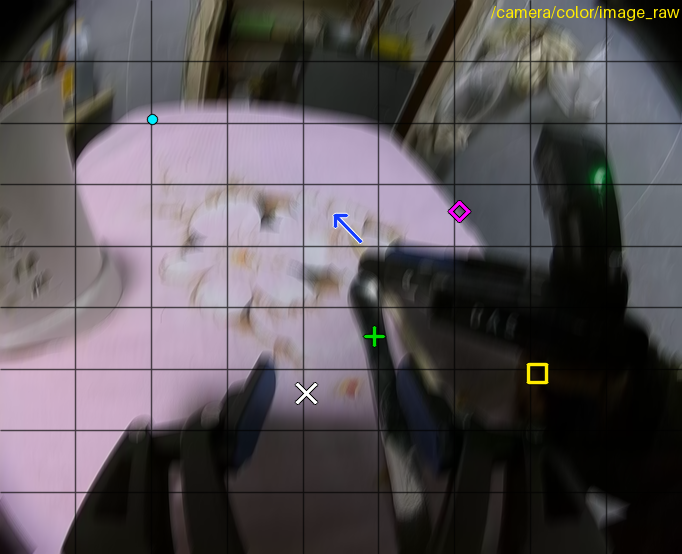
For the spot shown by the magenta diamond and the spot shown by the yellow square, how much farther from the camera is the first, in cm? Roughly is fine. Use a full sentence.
Measured from the camera, the spot shown by the magenta diamond sits behind the spot shown by the yellow square by 66 cm.
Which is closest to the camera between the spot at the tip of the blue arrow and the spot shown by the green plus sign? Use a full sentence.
Between the spot at the tip of the blue arrow and the spot shown by the green plus sign, the one that comes first in depth is the spot shown by the green plus sign.
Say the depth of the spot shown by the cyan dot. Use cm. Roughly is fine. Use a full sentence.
From the look of it, the spot shown by the cyan dot is 23 cm from the camera.
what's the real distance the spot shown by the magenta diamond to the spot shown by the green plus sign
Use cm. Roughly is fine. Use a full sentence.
The distance from the spot shown by the magenta diamond to the spot shown by the green plus sign is 81 cm.
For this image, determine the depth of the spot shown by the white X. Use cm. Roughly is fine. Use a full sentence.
The camera depth at the spot shown by the white X is 12 cm.
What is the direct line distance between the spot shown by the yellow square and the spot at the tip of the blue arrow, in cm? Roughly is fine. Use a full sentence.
Measured point to point, the spot shown by the yellow square and the spot at the tip of the blue arrow are 19 cm apart.
